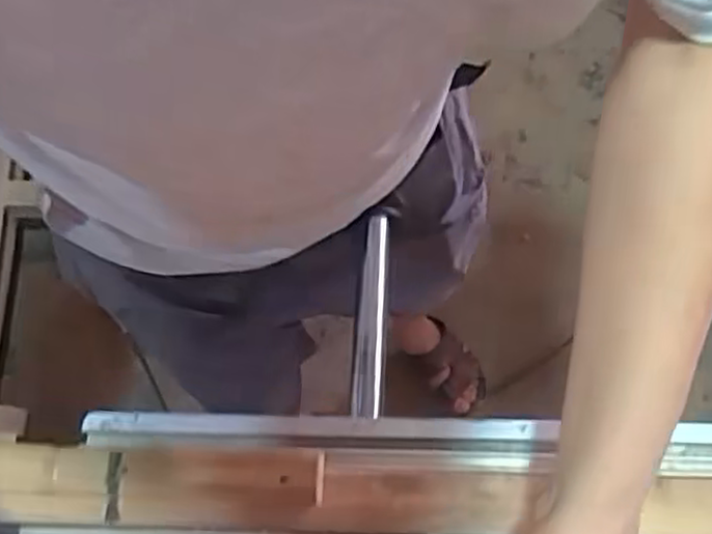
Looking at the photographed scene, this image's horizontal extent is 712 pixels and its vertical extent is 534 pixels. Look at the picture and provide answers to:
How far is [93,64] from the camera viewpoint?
0.328 m

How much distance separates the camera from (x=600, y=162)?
40.0 centimetres

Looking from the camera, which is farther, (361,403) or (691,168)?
(361,403)

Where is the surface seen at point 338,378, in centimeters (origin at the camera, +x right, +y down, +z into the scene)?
(-2.8, 22.3, 139.6)

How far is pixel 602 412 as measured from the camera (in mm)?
358

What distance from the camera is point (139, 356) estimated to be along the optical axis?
1426 millimetres

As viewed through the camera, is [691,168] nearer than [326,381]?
Yes

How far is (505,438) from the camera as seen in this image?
1.767 feet

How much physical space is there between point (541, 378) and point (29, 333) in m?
0.972

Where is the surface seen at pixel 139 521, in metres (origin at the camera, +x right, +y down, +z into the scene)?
(-0.154, 0.186, 0.523)

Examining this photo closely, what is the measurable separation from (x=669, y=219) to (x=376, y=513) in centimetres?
28.3

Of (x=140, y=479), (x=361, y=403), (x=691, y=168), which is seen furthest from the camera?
(x=361, y=403)

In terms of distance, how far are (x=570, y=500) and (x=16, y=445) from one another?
426 mm

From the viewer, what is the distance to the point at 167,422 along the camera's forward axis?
575 millimetres

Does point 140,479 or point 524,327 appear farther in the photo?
point 524,327

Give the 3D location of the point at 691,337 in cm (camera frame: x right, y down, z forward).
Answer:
(16.7, 3.7, 35.5)

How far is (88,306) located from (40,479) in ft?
3.142

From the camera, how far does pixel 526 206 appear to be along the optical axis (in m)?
1.522

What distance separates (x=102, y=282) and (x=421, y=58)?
0.391 m

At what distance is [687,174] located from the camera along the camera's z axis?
14.05 inches

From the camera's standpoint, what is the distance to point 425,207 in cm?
78.0

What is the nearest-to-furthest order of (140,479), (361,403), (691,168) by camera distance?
(691,168)
(140,479)
(361,403)

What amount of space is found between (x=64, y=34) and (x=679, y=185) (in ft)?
0.882
